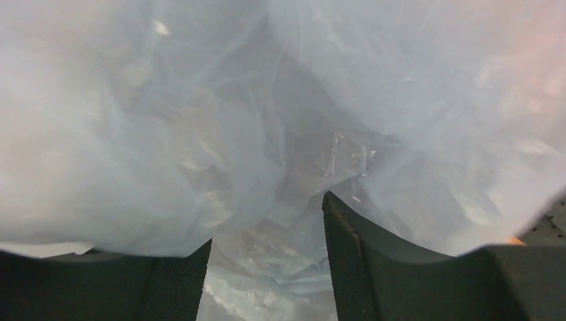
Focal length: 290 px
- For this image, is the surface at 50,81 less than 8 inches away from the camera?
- yes
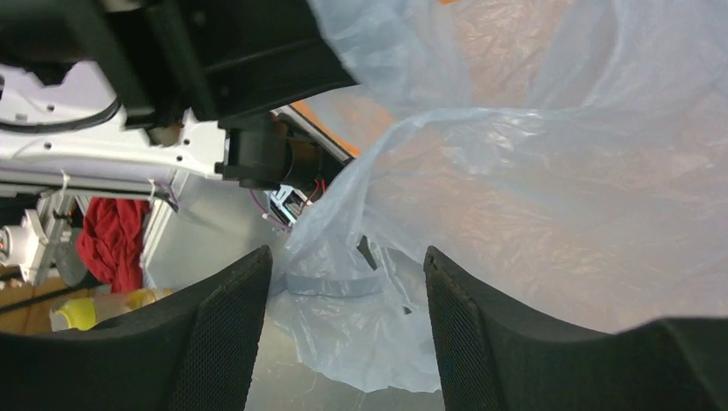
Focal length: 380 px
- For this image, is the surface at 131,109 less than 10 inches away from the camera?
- yes
